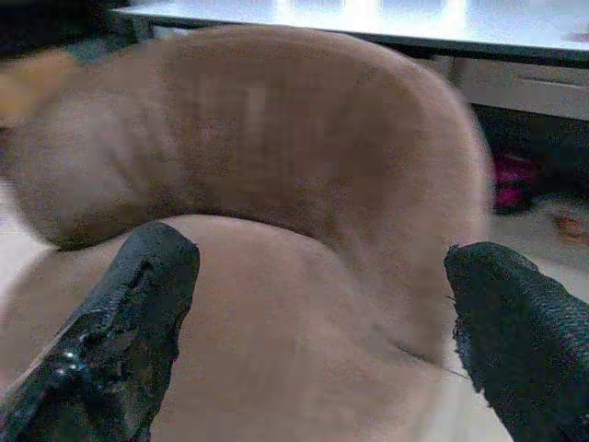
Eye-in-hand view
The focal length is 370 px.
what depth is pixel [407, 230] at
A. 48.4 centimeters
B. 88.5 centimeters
A.

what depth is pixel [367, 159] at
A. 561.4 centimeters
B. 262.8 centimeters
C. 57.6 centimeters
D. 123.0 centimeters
C.

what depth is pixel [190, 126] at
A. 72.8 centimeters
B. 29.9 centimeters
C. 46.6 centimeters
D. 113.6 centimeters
A.

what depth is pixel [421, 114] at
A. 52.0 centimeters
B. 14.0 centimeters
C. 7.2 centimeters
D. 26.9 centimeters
A.

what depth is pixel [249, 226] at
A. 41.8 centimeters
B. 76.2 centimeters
B.

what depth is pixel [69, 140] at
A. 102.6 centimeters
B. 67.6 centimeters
B.

